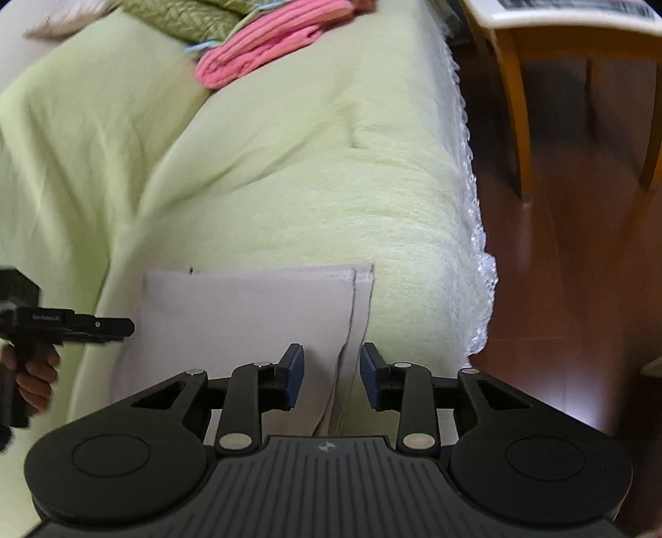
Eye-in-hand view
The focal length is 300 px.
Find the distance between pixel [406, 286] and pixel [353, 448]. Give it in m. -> about 0.145 m
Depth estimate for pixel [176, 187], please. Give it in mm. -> about 468 mm
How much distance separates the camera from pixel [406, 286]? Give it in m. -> about 0.190 m
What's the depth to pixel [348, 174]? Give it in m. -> about 0.260 m
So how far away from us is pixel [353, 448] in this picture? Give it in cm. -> about 5.5 cm
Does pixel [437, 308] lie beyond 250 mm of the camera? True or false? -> false
